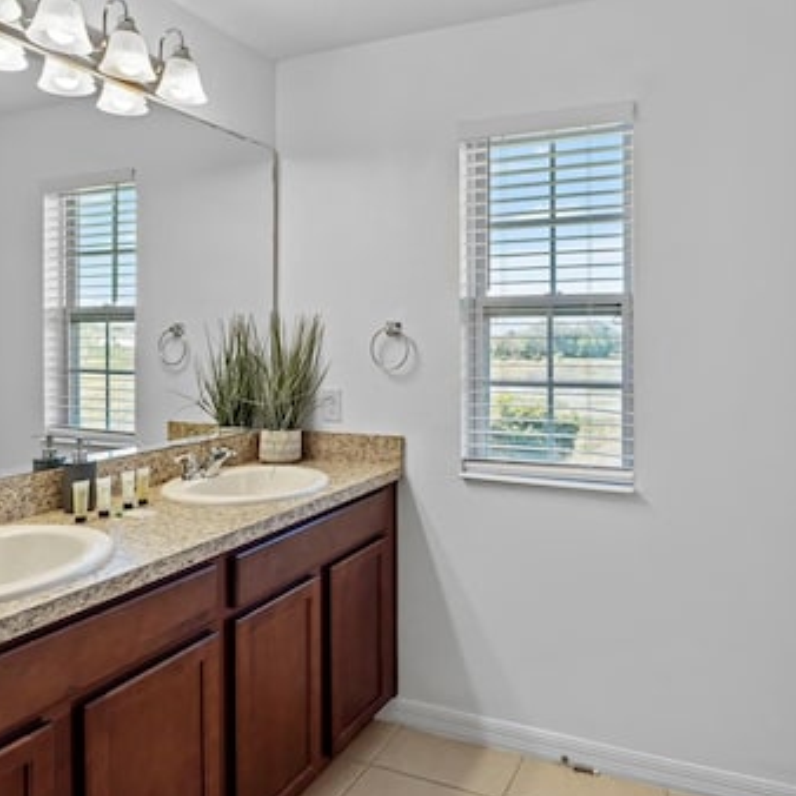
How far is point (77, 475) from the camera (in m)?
1.81
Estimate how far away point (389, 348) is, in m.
2.42
